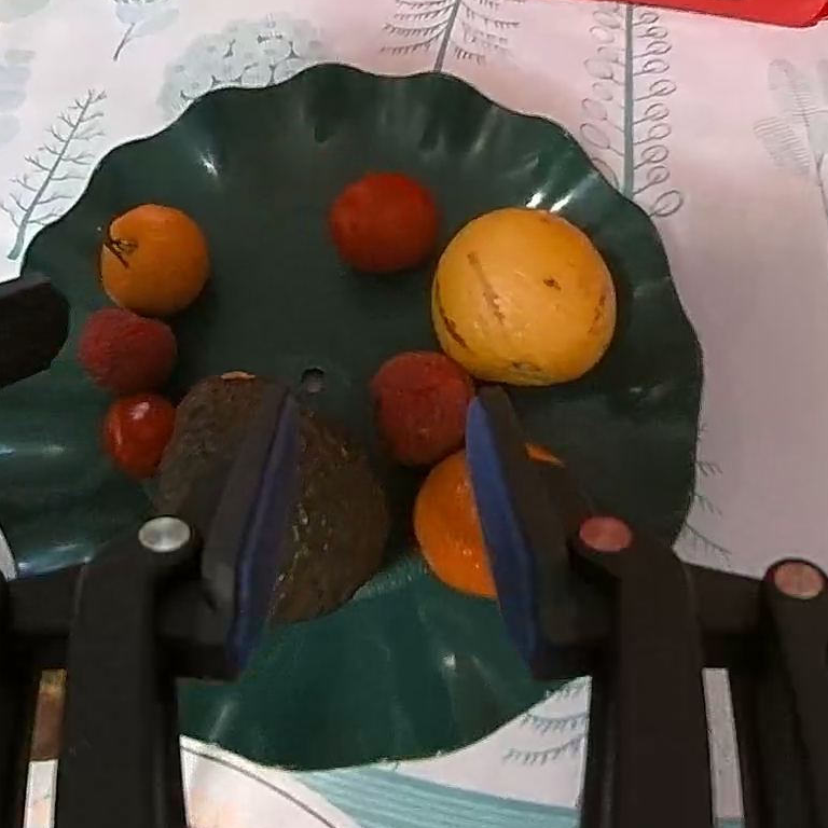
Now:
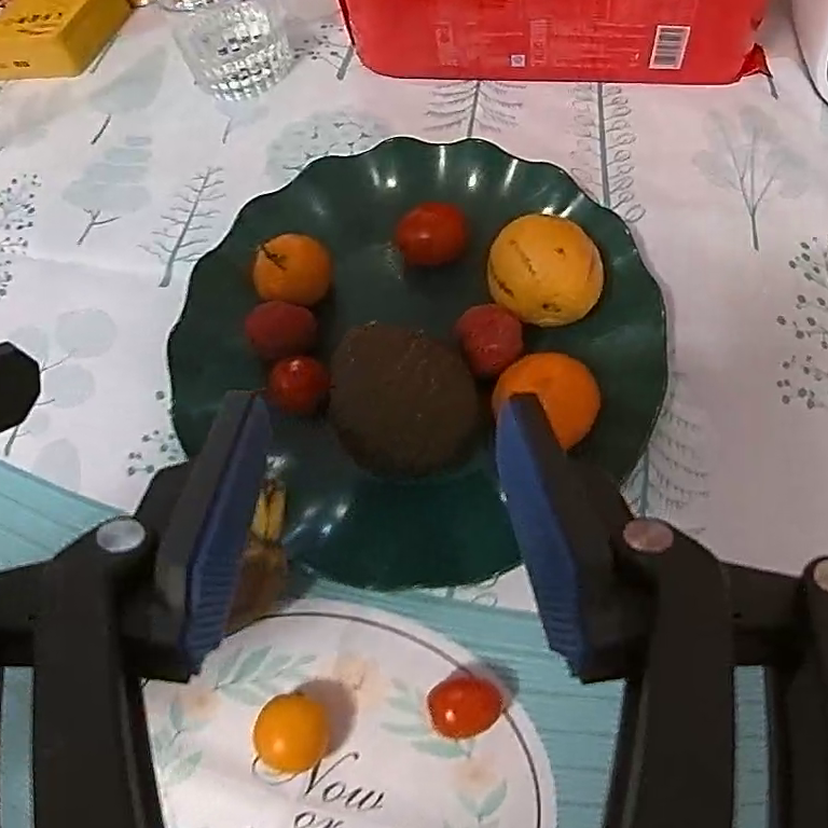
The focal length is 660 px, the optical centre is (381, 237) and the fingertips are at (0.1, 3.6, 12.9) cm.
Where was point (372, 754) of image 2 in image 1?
out of view
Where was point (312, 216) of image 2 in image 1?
[198, 173]
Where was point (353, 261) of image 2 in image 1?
[249, 248]
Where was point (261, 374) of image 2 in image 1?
[104, 409]
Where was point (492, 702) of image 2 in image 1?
out of view
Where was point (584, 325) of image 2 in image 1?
[580, 385]
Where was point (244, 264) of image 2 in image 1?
[94, 244]
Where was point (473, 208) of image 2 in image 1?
[434, 180]
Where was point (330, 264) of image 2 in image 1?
[206, 254]
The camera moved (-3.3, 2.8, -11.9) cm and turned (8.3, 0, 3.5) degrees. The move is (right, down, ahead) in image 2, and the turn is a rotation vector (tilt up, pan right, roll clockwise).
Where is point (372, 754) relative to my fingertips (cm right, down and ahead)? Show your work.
In image 1: out of view, so can't triangulate
Estimated depth ≈ 21.5 cm
Right of the camera ≈ -0.4 cm
Down from the camera ≈ 21.8 cm
Offset = (right, down, depth) - fingertips = (-0.4, 21.8, 21.5) - (0.1, 3.6, 12.9) = (-0.5, 18.2, 8.6) cm
Is that point where the fingertips would close? no
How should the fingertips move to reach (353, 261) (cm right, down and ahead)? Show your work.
In image 1: (249, 248)
Lens distortion: small
Without the rotation = (249, 248) rotated by (-8.3, 0, -3.5) degrees = (251, 353)
Shift in x = 251 - 353 = -102 px
Pixels from centre = 251 - 381 = -130 px
Depth = (focal length · move right - pixels from centre · move ahead) / shift = (660 · (-3.3) - (-130) · (-11.9)) / (-102) = (-2178 - 1547) / (-102) = -3725 / (-102) = 36.5 cm
Right of the camera = (x - centre x) · depth / focal length = (353 - 381) · 36.5 / 660 = -1.5 cm
Down from the camera = (y - centre y) · depth / focal length = (261 - 237) · 36.5 / 660 = 1.3 cm
Offset = (right, down, depth) - fingertips = (-1.5, 1.3, 36.5) - (0.1, 3.6, 12.9) = (-1.6, -2.3, 23.6) cm
Is that point where the fingertips would close? no
